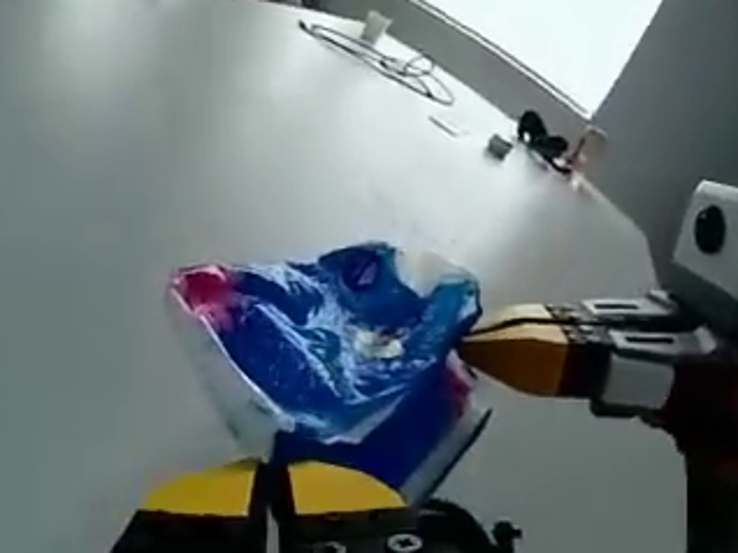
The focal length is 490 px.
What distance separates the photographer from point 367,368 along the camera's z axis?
0.546 ft

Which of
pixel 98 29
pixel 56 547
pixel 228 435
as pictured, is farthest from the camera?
pixel 98 29

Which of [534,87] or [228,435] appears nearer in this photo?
[228,435]

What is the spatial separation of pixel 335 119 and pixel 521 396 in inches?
16.94

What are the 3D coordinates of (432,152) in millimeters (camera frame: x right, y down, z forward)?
(104, -192, 750)

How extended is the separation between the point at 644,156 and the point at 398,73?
1217 millimetres

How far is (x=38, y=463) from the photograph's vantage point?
16.1 cm

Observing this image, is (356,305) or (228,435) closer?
(356,305)

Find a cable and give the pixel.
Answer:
(377,59)

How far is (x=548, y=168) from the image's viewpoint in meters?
1.224

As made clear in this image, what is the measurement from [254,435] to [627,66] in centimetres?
203.5

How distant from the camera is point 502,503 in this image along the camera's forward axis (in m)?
0.294

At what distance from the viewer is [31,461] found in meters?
0.160

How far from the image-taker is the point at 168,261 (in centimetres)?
29.0

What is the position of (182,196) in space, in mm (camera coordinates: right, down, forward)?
(-140, -60, 345)

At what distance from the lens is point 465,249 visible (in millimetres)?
541

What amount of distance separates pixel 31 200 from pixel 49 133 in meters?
0.091

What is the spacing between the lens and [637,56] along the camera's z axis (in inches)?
62.67

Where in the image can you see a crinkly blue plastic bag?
[330,342]
